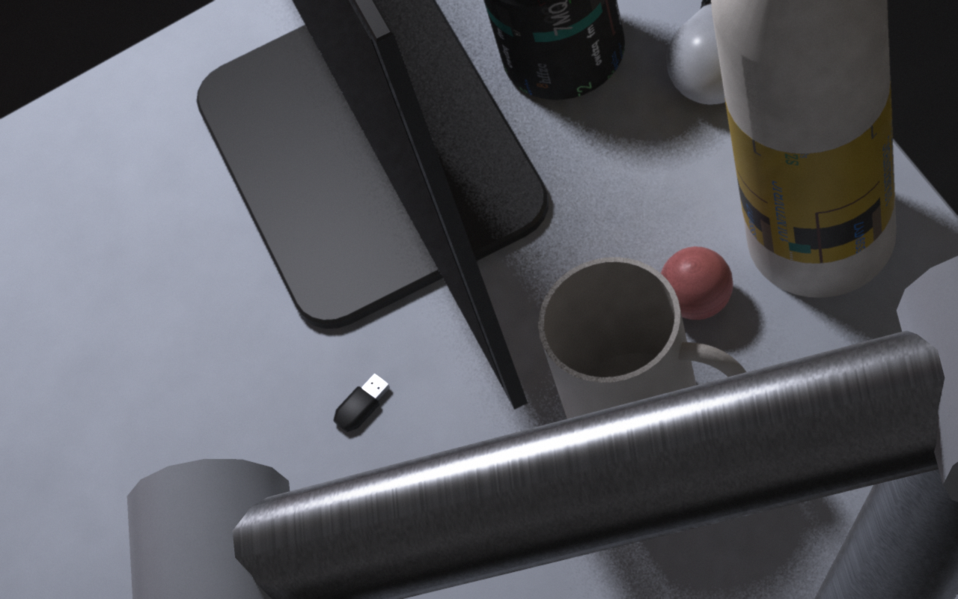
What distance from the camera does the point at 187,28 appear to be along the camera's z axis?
148.4cm

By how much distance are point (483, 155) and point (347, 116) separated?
96mm

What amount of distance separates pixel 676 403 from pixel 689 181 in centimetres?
61.6

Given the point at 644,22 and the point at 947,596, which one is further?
the point at 644,22

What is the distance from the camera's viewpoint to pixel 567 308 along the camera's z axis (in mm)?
1227

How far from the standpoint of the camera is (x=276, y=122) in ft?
4.656

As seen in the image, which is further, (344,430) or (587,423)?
(344,430)

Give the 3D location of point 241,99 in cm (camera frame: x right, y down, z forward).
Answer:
(-15.4, -12.9, 143.3)

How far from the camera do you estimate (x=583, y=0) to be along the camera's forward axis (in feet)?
4.324

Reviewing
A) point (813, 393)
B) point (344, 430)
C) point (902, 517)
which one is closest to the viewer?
point (813, 393)

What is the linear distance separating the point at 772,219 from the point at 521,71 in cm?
22.0

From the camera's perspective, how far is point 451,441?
129.5cm

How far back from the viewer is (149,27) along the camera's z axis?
227.6 cm

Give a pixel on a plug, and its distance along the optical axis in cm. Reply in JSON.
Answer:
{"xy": [360, 403], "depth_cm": 130.9}

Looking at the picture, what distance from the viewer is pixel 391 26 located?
56.71 inches

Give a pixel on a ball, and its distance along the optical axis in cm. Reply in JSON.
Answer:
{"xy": [699, 281], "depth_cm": 127.0}

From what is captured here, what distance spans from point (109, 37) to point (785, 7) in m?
1.315

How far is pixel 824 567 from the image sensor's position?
121.5cm

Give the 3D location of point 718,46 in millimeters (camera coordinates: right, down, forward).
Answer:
(123, -130, 1140)
